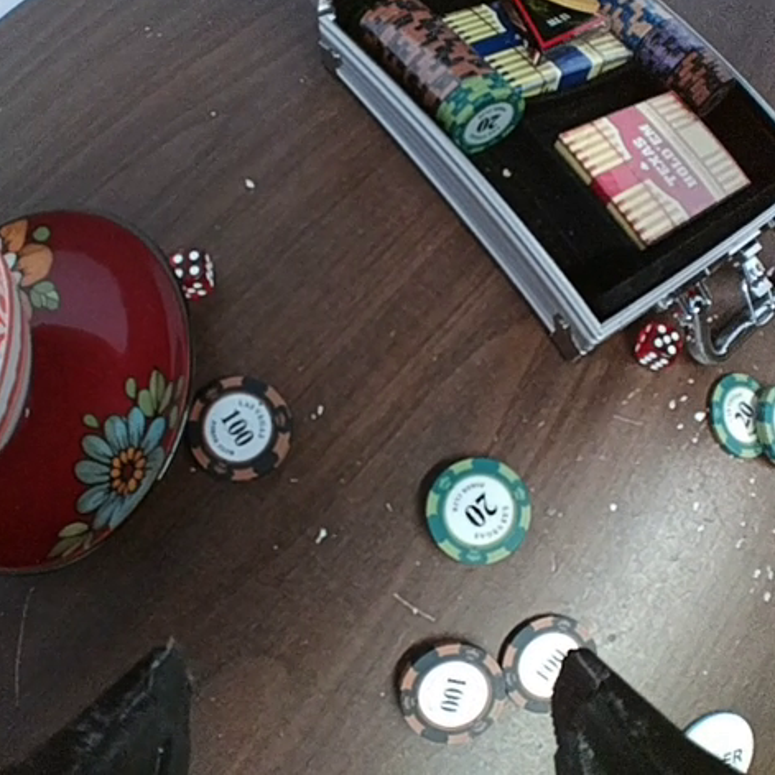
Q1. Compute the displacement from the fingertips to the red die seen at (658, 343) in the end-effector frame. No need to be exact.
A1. Head 12 centimetres right, 2 centimetres up and 14 centimetres forward.

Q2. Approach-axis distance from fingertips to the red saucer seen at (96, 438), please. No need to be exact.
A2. I'd say 11 centimetres.

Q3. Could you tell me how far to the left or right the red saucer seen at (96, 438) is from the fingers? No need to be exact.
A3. It comes to 11 centimetres left.

